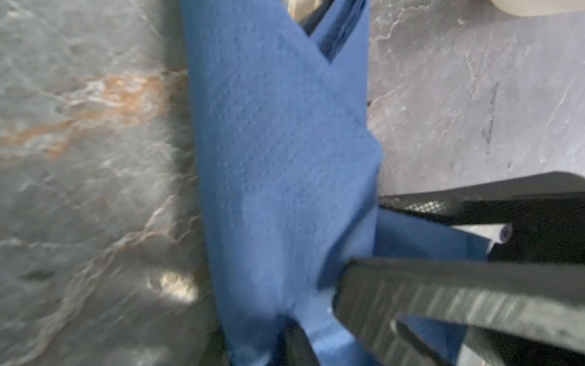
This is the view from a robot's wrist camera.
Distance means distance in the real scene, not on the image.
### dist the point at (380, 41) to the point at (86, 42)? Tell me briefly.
Straight line: 9.6 cm.

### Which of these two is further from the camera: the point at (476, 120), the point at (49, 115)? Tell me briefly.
The point at (476, 120) is further away.

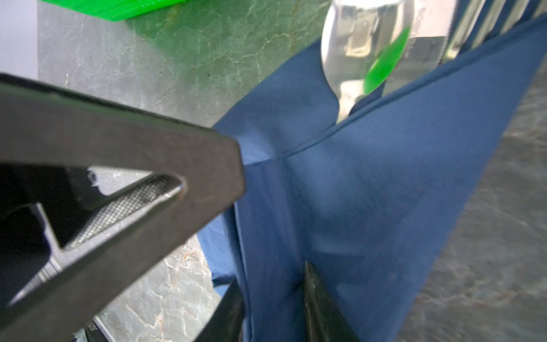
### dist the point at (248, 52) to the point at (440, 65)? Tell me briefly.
Straight line: 10.0 cm.

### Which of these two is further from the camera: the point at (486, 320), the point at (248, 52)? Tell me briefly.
The point at (248, 52) is further away.

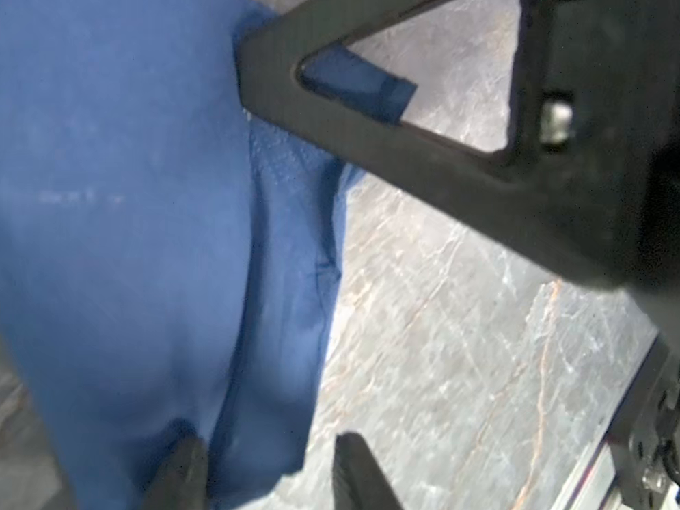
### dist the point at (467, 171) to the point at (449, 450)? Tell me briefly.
Straight line: 12.3 cm.

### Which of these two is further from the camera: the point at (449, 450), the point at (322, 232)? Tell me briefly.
The point at (449, 450) is further away.

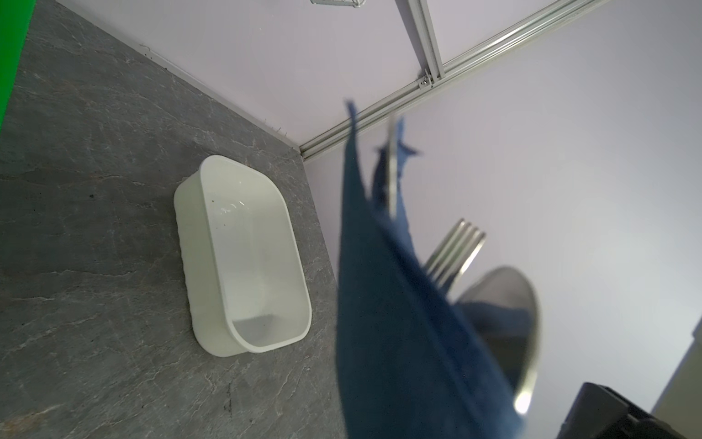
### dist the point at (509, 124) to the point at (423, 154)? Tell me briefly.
Straight line: 20.7 cm.

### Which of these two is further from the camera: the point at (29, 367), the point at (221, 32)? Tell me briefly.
The point at (221, 32) is further away.

